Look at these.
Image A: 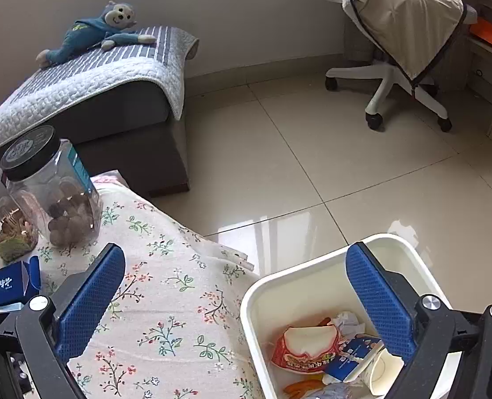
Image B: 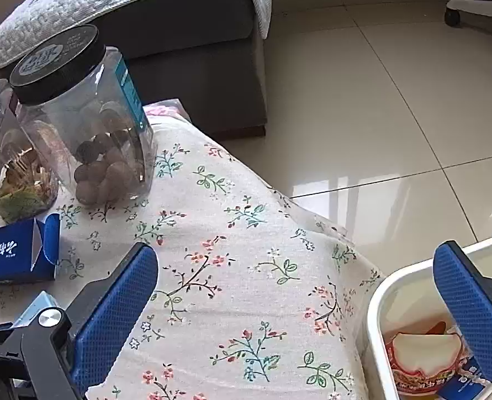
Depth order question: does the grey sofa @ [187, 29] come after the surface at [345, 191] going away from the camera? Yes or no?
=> no
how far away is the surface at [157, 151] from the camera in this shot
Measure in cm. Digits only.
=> 37.2
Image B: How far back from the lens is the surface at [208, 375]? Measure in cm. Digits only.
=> 23.2
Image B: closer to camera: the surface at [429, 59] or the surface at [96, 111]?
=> surface at [96, 111]
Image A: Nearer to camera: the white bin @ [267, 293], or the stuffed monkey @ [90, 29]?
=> white bin
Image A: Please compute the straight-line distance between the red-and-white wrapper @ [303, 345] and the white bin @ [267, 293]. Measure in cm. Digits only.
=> 16.5
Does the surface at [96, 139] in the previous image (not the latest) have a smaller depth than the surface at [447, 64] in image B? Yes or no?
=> yes
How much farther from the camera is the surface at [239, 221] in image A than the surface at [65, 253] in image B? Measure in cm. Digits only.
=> 37.9
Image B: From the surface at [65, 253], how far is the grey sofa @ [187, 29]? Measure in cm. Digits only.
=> 37.3
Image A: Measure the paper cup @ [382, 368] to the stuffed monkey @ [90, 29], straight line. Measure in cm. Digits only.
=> 109.3
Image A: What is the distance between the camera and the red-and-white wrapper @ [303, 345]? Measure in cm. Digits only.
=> 38.5
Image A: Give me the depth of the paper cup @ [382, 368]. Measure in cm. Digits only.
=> 32.2
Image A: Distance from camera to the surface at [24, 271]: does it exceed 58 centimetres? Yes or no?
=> no
